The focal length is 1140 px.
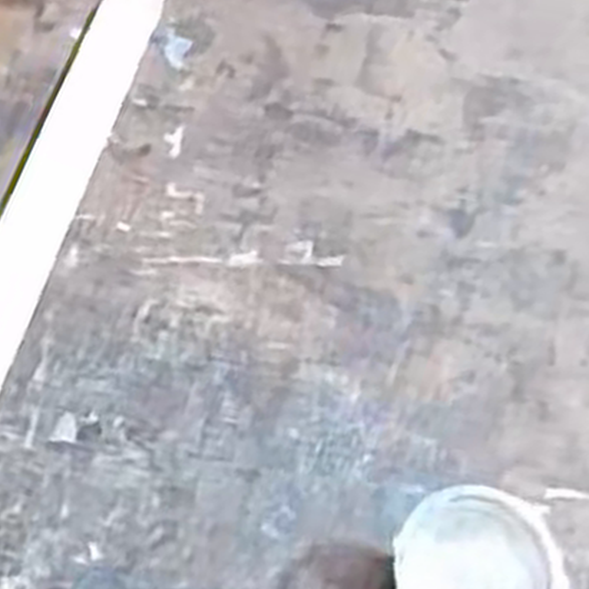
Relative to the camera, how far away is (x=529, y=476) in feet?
2.050

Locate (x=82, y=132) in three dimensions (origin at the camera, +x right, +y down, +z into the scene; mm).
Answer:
(-128, -97, 676)

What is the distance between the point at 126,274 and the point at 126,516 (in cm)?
13.5

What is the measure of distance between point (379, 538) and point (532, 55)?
1.028ft

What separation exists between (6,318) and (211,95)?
0.186 meters

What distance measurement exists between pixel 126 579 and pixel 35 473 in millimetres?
73

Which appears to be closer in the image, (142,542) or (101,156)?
(142,542)

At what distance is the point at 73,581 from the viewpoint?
589 mm

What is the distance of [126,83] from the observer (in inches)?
27.42

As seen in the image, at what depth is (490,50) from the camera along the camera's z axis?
714 mm

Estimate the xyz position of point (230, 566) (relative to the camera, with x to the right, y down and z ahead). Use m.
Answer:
(-0.033, 0.137, 0.599)

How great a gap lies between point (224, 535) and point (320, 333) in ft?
0.397

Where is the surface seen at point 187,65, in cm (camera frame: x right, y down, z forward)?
(-6.8, -14.5, 70.6)

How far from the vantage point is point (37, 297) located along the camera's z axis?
64.6 cm

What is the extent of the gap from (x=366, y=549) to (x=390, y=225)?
0.605ft

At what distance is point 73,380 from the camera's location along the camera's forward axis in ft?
2.053

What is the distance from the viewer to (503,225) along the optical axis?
26.52 inches

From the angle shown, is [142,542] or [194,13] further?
[194,13]

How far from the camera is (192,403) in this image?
625 millimetres

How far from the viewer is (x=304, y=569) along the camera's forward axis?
600 millimetres
